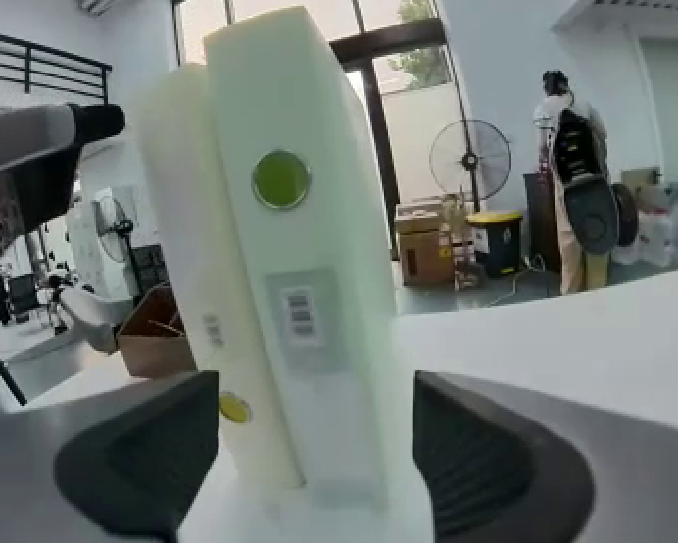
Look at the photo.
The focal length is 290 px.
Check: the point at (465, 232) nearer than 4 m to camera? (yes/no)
Yes
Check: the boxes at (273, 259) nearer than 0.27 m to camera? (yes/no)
Yes
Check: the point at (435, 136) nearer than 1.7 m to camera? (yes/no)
No
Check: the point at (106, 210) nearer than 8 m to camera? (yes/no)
Yes
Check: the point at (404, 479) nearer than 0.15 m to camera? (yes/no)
No
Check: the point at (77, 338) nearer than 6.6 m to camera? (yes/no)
Yes
